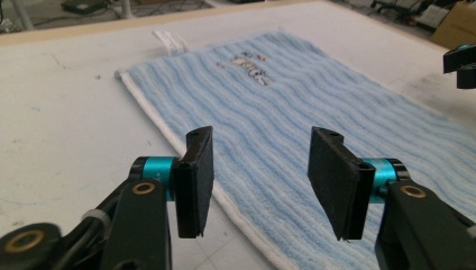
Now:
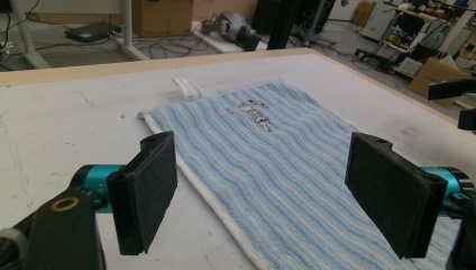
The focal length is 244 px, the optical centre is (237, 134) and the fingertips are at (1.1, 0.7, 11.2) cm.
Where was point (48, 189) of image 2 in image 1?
[8, 158]
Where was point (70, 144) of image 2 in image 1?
[36, 109]
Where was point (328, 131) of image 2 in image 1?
[334, 81]
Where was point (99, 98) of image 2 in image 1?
[72, 59]
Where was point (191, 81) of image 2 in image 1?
[175, 35]
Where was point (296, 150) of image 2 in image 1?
[296, 103]
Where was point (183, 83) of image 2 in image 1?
[165, 37]
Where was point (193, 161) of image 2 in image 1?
[174, 121]
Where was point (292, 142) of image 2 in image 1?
[291, 95]
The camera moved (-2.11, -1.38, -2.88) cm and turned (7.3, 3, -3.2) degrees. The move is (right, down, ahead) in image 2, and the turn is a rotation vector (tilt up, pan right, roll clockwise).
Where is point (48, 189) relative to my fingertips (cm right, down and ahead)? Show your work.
Match in image 1: (8, 158)
Lens distortion: small
With the camera's turn undone = (8, 158) rotated by (-7.3, -3, 3.2) degrees = (-24, 178)
Parallax in x = -24 - 48 = -72 px
Pixels from centre = -24 - 237 = -261 px
Depth = (focal length · move right - pixels from centre · move ahead) / parallax = (244 · (-2.11) - (-261) · (-2.88)) / (-72) = (-514.84 - 751.68) / (-72) = -1266.52 / (-72) = 17.6 cm
Right of the camera ≈ -13.8 cm
Down from the camera ≈ 4.0 cm
From the fingertips = (right, down, depth) - fingertips = (-13.8, 4.0, 17.6) - (1.1, 0.7, 11.2) = (-14.9, 3.3, 6.4) cm
Between the fingers? no
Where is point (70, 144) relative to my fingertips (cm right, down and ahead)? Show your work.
Match in image 1: (36, 109)
Lens distortion: small
With the camera's turn undone = (36, 109) rotated by (-7.3, -3, 3.2) degrees = (16, 128)
Parallax in x = 16 - 70 = -54 px
Pixels from centre = 16 - 237 = -221 px
Depth = (focal length · move right - pixels from centre · move ahead) / parallax = (244 · (-2.11) - (-221) · (-2.88)) / (-54) = (-514.84 - 636.48) / (-54) = -1151.32 / (-54) = 21.3 cm
Right of the camera ≈ -14.8 cm
Down from the camera ≈ 0.9 cm
From the fingertips = (right, down, depth) - fingertips = (-14.8, 0.9, 21.3) - (1.1, 0.7, 11.2) = (-15.9, 0.2, 10.1) cm
Between the fingers? no
